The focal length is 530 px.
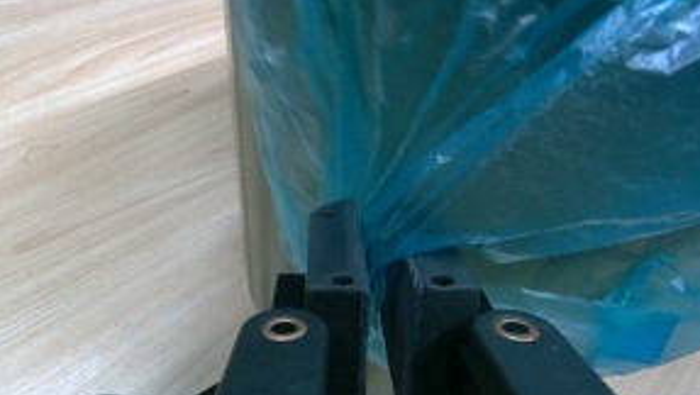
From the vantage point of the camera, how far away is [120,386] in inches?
8.21

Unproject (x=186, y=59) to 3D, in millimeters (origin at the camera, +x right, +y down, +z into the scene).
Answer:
(-115, -97, 372)

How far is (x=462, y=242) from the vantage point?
98 millimetres

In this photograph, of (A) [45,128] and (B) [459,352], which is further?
(A) [45,128]

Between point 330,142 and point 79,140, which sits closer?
point 330,142

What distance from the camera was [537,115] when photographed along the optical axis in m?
0.102

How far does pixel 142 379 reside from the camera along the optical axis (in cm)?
21.2

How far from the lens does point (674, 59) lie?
3.45 inches

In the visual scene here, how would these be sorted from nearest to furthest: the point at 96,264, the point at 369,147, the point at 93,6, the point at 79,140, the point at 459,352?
the point at 459,352
the point at 369,147
the point at 96,264
the point at 79,140
the point at 93,6

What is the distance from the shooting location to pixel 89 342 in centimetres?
21.9

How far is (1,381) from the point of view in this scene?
0.200 m

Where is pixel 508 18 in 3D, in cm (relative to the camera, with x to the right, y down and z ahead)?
(2.5, -2.8, 8.7)

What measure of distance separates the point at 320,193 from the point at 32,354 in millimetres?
167

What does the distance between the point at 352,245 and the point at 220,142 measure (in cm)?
24.8

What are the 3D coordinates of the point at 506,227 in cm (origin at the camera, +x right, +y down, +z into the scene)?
(2.8, 0.6, 9.8)

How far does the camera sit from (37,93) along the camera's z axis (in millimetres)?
321

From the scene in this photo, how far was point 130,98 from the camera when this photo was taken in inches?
13.09

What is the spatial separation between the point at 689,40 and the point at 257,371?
3.25 inches

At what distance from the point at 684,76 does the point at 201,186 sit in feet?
0.807

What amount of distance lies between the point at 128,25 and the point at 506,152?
36.4 centimetres

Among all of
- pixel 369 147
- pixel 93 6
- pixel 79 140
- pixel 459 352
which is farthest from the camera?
pixel 93 6

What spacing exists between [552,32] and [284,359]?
0.214ft
